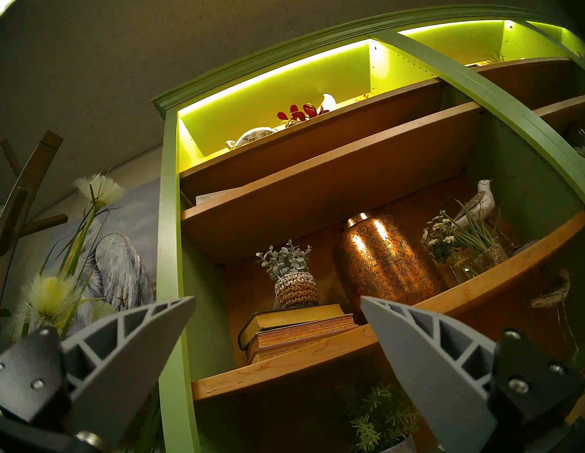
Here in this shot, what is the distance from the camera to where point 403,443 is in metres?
0.354

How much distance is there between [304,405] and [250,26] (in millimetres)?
1552

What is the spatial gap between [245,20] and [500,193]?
1.305 m

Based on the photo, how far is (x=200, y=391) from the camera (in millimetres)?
351

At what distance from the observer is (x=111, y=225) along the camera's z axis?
1.007m

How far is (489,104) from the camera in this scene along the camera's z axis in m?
0.552

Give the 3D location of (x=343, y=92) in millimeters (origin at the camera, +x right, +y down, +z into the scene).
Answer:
(236, -618, 1108)

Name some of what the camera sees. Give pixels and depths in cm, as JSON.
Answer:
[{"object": "copper vase", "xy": [382, 261], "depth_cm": 51.9}]

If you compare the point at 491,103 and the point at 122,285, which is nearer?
the point at 491,103

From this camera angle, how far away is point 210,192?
0.710 m

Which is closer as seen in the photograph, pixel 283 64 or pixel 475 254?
pixel 475 254

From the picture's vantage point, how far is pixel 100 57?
3.049ft

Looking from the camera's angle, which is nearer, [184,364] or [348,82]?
[184,364]

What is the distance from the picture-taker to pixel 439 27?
0.958 meters

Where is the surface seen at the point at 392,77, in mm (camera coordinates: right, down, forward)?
(411, -610, 958)

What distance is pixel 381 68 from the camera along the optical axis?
1.006 m

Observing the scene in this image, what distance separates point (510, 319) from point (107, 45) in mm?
1786

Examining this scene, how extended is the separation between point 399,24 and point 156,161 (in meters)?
1.410
